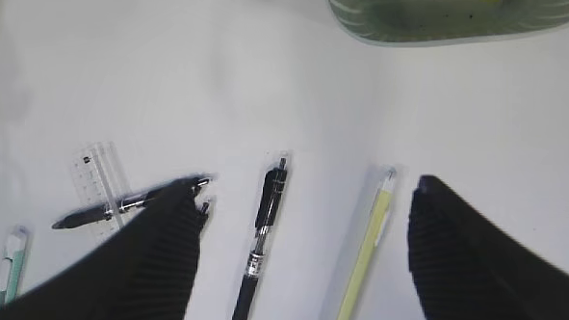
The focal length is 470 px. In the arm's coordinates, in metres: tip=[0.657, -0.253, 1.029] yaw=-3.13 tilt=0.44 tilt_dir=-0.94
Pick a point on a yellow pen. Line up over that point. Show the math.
Yellow pen: at (380, 213)
Where the gripper would land: (375, 102)
Offset right in the picture: about 0.005 m
Offset up in the picture: about -0.077 m
Picture right, in the arm's axes = (cos(yaw), sin(yaw)) = (cos(-3.13), sin(-3.13)) = (-1.000, -0.012)
Picture up, in the arm's axes = (-sin(yaw), cos(yaw)) = (0.012, -1.000)
Move = offset right * picture right + offset up * picture up = 0.005 * (-1.000, -0.012) + (-0.077) * (0.012, -1.000) = (-0.006, 0.077) m
Target = tip + move = (0.657, -0.253) + (-0.006, 0.077) = (0.651, -0.176) m
Length of the move = sqrt((-0.006)^2 + 0.077^2) = 0.077 m
Lined up before moving (within 0.02 m)? 0.077 >= 0.02, so no
